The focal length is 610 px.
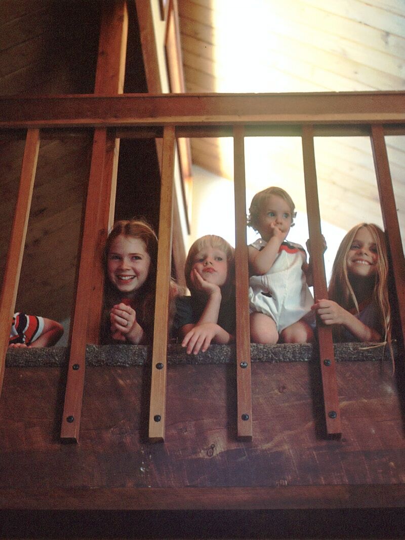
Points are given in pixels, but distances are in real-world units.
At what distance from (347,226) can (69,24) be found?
2.89 meters

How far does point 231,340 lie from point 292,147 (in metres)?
3.21

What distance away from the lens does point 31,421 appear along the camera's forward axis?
141 cm

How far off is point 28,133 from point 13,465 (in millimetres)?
942

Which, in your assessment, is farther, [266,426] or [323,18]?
[323,18]

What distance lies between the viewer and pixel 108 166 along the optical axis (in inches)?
70.9

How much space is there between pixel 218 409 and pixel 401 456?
42 centimetres

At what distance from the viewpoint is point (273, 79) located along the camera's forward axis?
4.03 metres

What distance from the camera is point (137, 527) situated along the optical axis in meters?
1.51

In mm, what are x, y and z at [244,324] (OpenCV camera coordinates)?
(100, 130, 1472)

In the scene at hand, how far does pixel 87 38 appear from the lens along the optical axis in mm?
2818

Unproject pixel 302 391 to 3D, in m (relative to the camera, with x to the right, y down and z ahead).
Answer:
(0.23, 0.28, 1.42)

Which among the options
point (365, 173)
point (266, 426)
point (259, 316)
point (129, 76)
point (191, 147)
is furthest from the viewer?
point (191, 147)

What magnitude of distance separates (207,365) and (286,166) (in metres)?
3.52

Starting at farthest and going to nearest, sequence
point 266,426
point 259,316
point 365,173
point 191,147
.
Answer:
1. point 191,147
2. point 365,173
3. point 259,316
4. point 266,426

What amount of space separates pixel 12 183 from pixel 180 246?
1.24m

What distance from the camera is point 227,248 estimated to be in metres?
1.83

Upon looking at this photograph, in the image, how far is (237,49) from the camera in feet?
13.1

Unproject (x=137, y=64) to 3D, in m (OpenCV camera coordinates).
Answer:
(-0.29, -0.91, 2.71)

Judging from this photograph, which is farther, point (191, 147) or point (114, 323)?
point (191, 147)

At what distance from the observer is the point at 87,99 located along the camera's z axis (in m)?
1.84

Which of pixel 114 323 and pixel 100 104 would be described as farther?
pixel 100 104

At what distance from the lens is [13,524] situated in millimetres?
1521
